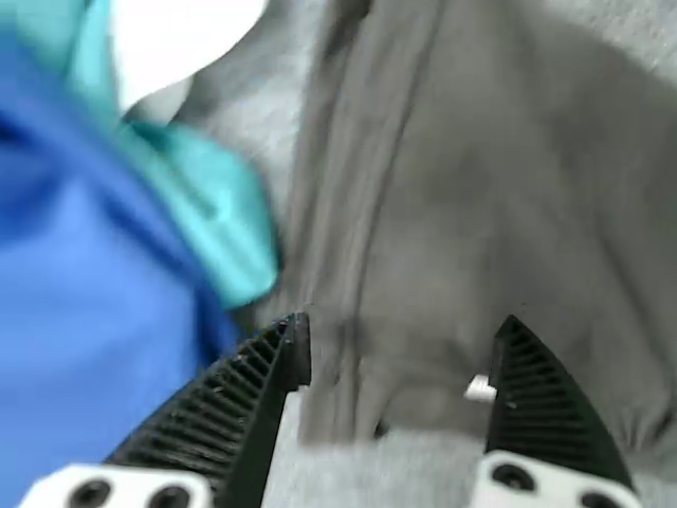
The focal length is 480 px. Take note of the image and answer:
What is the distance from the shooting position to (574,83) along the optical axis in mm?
152

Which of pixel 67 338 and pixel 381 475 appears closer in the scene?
pixel 67 338

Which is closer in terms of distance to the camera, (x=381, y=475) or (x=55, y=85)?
(x=55, y=85)

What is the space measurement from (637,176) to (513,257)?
4.7cm

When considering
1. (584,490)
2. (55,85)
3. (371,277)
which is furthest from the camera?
(371,277)

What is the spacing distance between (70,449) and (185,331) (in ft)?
0.195

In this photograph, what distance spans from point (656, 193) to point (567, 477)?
127 mm

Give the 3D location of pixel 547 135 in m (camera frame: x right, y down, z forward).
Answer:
(0.071, -0.036, 0.156)

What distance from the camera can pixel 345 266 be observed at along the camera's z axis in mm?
170

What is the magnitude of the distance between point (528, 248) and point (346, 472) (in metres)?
0.114

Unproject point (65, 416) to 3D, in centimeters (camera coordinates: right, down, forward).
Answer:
(-8.6, 5.5, 15.8)

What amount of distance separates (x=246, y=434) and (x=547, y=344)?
131 millimetres

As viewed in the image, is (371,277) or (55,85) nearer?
(55,85)

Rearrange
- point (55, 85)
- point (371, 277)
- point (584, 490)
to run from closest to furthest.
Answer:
point (584, 490) → point (55, 85) → point (371, 277)

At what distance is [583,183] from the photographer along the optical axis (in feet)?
0.527

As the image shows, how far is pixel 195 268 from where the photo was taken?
0.494 ft

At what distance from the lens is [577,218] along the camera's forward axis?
0.164 meters

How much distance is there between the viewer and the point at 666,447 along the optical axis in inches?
7.55

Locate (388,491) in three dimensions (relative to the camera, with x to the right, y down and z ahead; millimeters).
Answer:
(25, 100, 199)

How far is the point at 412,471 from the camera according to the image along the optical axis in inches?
7.71

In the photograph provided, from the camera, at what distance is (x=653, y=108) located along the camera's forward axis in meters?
0.153

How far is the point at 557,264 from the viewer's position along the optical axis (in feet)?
0.554

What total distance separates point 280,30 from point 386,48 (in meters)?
0.033
